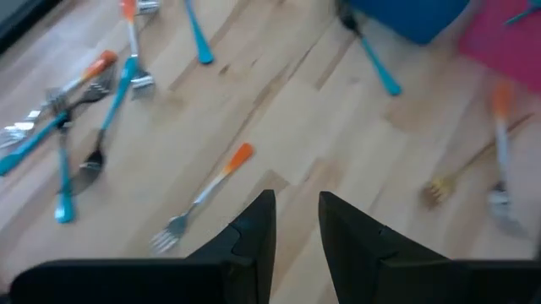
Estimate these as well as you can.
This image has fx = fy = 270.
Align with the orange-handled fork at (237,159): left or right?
left
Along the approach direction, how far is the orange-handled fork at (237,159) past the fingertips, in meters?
0.227
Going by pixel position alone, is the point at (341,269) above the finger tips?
no
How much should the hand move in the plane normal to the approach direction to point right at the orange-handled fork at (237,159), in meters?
0.055 to the left, 0.068 down
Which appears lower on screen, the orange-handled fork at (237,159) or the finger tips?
the finger tips
